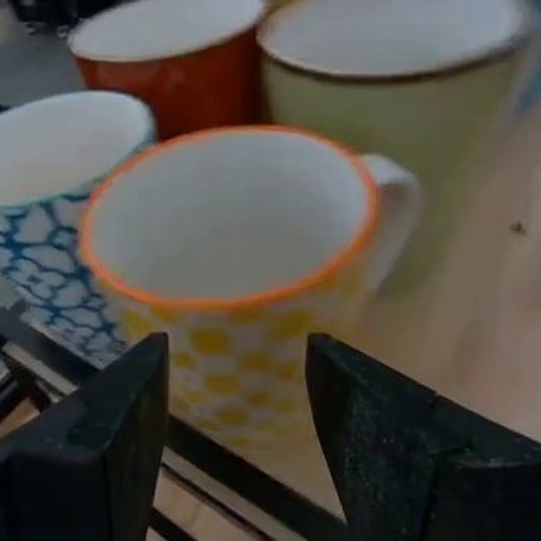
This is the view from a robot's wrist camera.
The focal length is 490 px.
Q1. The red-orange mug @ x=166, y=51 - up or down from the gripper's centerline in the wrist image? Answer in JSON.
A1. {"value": "up"}

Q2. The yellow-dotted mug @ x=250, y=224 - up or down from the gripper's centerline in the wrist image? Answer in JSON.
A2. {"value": "up"}

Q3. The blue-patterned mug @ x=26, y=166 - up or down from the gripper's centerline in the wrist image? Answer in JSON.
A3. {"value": "up"}

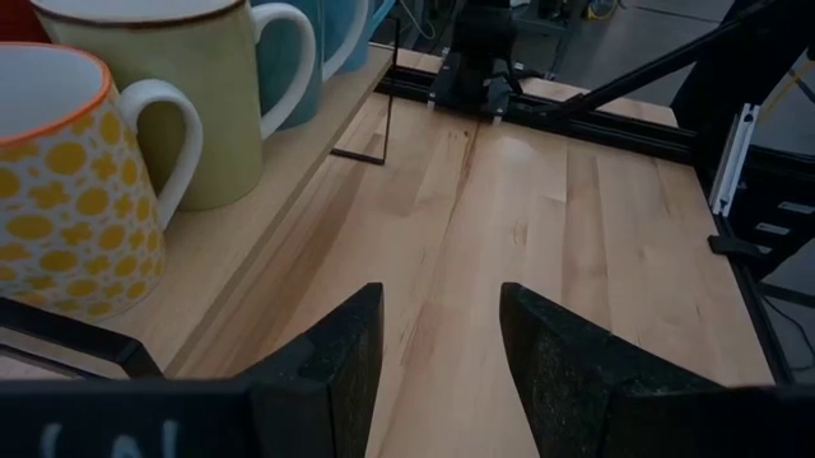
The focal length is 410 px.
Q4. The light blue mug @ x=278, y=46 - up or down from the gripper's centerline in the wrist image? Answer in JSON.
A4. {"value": "up"}

